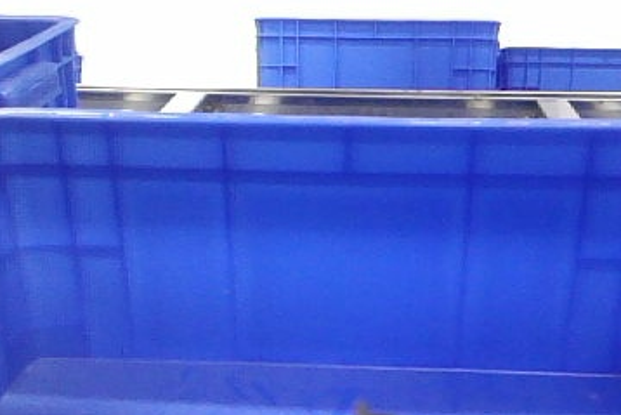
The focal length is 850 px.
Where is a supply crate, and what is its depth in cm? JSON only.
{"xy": [300, 52], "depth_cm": 151.6}
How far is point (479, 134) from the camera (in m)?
0.47
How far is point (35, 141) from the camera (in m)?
0.48
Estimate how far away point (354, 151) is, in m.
0.47
